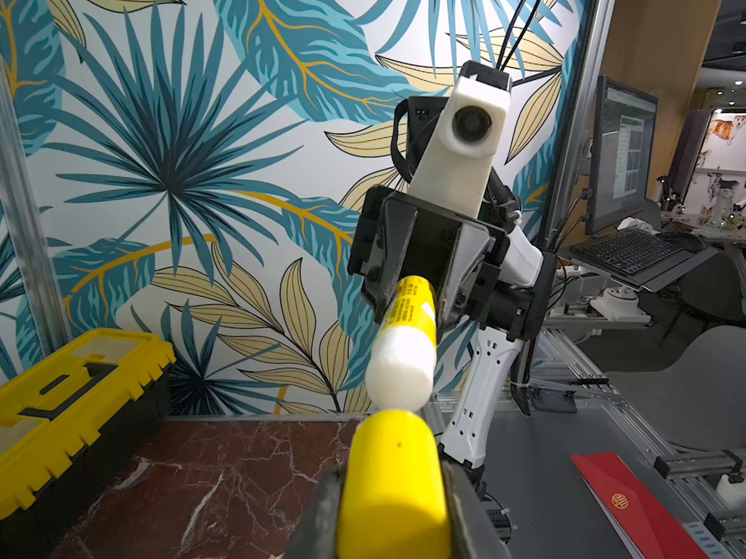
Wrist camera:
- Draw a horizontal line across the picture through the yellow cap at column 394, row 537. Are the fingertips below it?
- No.
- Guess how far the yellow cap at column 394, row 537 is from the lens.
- 7.4 centimetres.
